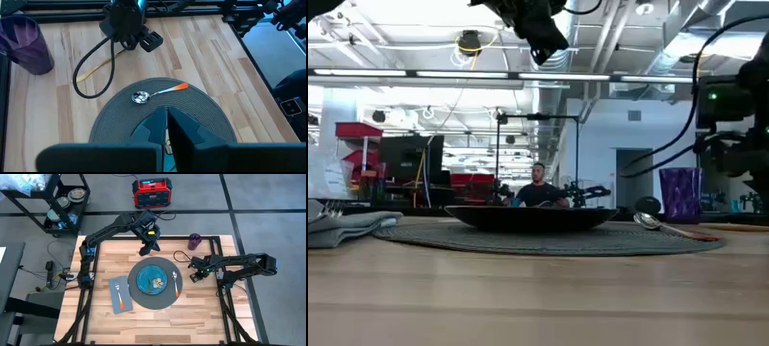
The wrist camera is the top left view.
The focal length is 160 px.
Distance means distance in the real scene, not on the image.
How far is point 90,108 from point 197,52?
14.78 inches

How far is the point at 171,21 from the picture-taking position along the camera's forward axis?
22.13 inches

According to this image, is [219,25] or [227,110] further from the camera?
[219,25]

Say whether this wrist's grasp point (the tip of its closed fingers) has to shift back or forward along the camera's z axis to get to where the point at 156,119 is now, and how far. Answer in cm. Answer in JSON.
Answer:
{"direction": "back", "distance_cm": 2.8}

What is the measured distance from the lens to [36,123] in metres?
0.34

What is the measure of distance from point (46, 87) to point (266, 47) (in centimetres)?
232.7

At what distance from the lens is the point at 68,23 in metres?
0.47

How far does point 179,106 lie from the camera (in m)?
0.42

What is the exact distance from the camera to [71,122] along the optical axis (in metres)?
0.35

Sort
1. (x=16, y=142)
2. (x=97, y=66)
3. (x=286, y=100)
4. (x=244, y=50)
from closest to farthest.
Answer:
(x=16, y=142) < (x=97, y=66) < (x=286, y=100) < (x=244, y=50)

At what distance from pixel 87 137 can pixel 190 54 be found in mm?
389

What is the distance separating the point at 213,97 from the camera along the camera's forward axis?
0.46 meters

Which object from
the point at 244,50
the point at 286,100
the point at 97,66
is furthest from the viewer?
the point at 244,50

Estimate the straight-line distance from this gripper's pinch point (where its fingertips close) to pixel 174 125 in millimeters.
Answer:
26

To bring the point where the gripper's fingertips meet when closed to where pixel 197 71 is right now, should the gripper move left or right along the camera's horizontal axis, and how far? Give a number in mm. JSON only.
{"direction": "right", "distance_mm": 127}

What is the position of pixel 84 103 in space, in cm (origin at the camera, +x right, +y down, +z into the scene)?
(-17.1, 4.0, 37.9)

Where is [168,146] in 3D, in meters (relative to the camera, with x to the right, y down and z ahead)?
(0.035, 0.142, 0.368)

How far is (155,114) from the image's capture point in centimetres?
9.0

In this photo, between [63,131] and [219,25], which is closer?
[63,131]

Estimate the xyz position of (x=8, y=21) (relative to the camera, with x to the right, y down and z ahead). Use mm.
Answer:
(-305, -138, 323)

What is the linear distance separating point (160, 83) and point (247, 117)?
0.27 metres

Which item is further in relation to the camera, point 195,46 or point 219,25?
point 219,25

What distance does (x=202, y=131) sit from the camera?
70 millimetres

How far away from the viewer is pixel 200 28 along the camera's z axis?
575mm

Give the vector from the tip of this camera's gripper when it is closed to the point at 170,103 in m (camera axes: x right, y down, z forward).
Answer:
(0.034, 0.026, 0.311)

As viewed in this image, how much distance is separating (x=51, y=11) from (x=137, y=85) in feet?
1.18

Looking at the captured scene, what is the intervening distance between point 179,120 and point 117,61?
15.67 inches
